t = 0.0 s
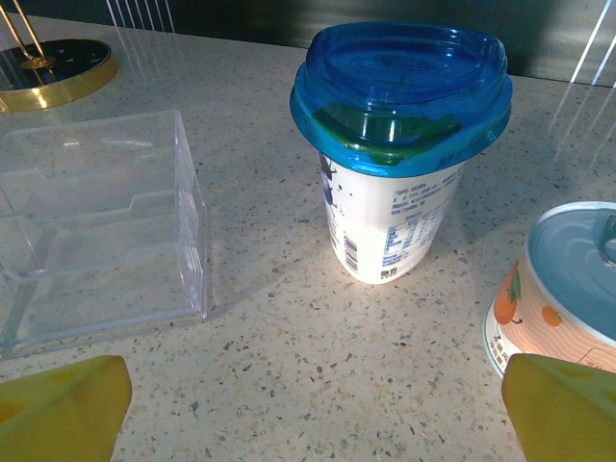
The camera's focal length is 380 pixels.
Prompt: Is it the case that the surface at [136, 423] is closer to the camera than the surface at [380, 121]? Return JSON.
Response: {"answer": false}

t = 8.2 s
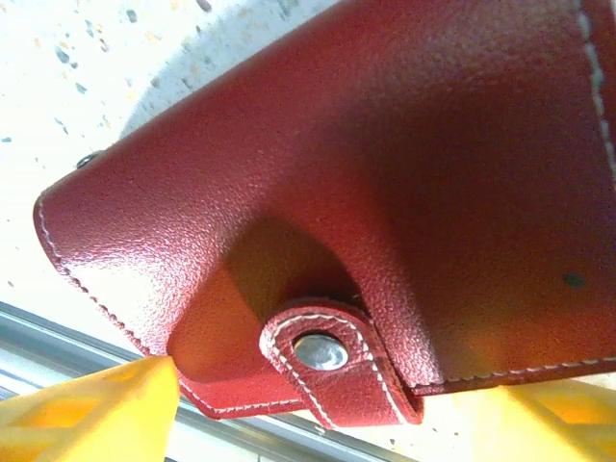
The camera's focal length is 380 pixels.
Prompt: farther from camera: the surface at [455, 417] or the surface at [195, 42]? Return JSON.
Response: {"answer": "surface at [455, 417]"}

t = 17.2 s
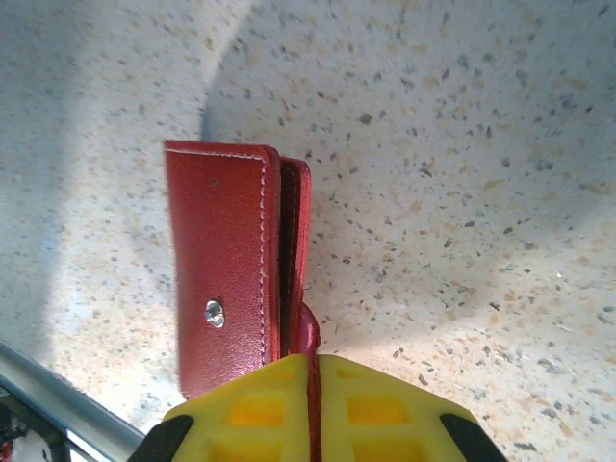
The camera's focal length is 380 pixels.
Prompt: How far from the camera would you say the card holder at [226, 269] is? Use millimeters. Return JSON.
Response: {"answer_mm": 117}

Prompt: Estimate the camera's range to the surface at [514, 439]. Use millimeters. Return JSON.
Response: {"answer_mm": 114}

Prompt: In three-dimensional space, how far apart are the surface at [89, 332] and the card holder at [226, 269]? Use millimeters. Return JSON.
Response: {"answer_mm": 165}

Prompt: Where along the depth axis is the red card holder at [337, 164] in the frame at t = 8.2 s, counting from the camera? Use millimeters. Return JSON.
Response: {"answer_mm": 60}

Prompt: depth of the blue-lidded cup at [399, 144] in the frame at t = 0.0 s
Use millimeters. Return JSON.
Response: {"answer_mm": 133}

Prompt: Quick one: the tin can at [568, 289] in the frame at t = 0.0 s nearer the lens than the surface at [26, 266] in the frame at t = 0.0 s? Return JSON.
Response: {"answer": true}

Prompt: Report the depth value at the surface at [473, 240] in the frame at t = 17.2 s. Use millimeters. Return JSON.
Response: {"answer_mm": 107}

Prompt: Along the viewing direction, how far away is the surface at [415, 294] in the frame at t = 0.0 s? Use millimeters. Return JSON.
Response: {"answer_mm": 208}

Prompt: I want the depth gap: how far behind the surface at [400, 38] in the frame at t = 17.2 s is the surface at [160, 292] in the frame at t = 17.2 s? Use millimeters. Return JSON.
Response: {"answer_mm": 81}

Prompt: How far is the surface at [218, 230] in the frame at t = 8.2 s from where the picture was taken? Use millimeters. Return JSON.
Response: {"answer_mm": 69}

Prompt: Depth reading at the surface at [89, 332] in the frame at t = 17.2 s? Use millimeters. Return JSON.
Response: {"answer_mm": 230}

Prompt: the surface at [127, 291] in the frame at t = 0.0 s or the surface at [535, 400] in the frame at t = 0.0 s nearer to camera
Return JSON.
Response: {"answer": "surface at [535, 400] in the frame at t = 0.0 s"}

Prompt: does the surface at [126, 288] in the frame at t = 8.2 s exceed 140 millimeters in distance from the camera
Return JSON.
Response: {"answer": false}

